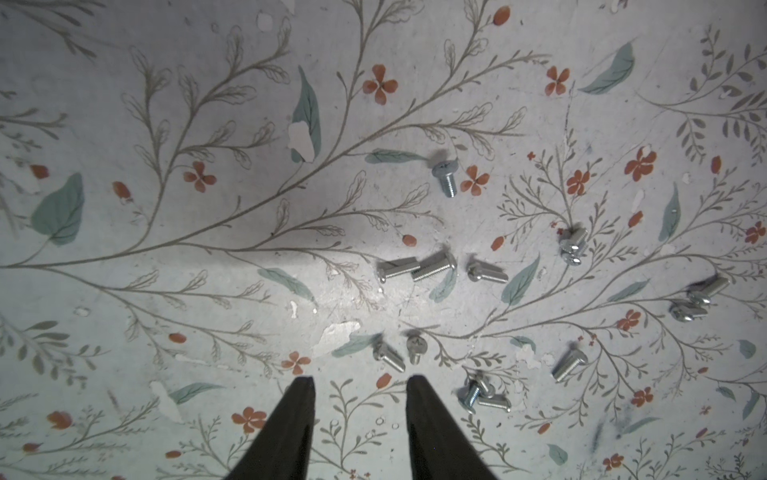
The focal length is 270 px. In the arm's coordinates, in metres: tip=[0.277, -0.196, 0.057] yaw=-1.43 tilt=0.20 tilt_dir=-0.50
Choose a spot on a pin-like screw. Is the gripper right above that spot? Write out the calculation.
Pin-like screw: pixel (448, 262)
Where the gripper would land: (354, 306)
Gap right in the picture ≈ 0.048 m
Gap up in the picture ≈ 0.025 m
Picture right, in the arm's axes = (cos(yaw), sin(yaw)) = (cos(-1.43), sin(-1.43)) = (0.140, -0.990)
Picture up, in the arm's axes = (-sin(yaw), cos(yaw)) = (0.990, 0.140)
Move = gap right · picture right + gap up · picture up = 0.048 · (0.140, -0.990) + 0.025 · (0.990, 0.140) = (0.031, -0.044) m
New position = tip + move = (0.277, -0.196) + (0.031, -0.044) = (0.308, -0.240) m
Length of the move = √(0.031² + (-0.044)²) = 0.054 m
Lined up (within 0.02 m)? 0.054 ≥ 0.02, so no
